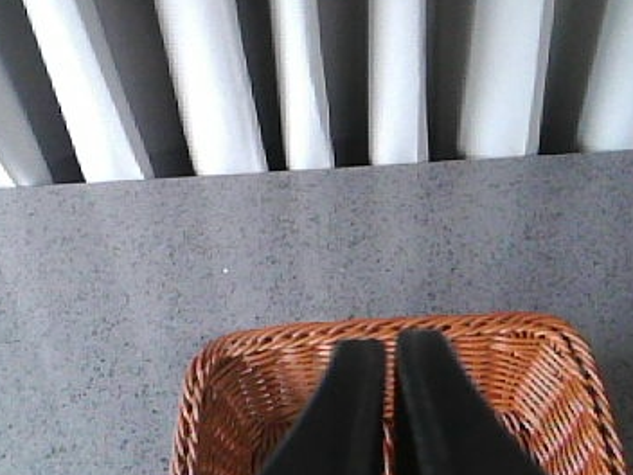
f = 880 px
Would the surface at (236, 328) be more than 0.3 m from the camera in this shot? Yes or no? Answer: Yes.
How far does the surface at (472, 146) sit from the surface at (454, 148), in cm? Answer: The surface at (454, 148) and the surface at (472, 146) are 2.1 cm apart.
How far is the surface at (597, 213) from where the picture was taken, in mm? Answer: Measured from the camera, the surface at (597, 213) is 689 mm away.
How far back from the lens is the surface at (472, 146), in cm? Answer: Measured from the camera, the surface at (472, 146) is 74.0 cm away.
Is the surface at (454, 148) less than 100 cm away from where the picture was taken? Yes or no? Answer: Yes.
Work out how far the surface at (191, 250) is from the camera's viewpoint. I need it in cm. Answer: Seen from the camera, the surface at (191, 250) lies at a depth of 69.0 cm.
